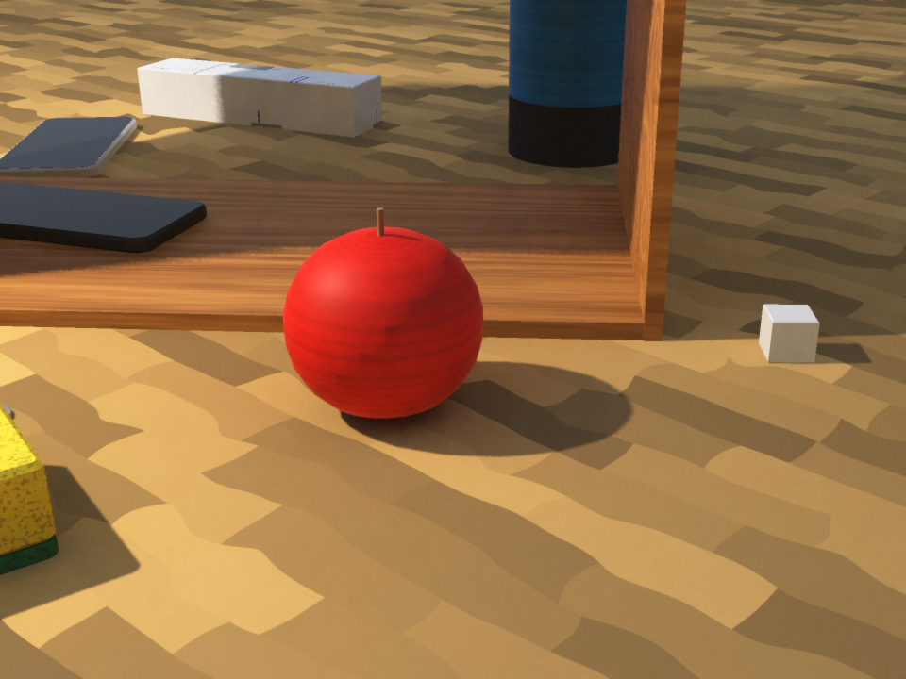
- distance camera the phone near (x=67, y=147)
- 79.2 cm
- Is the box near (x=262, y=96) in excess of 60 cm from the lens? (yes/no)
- yes
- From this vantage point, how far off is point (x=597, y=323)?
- 51.0 cm
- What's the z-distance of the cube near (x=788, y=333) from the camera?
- 48.3 cm
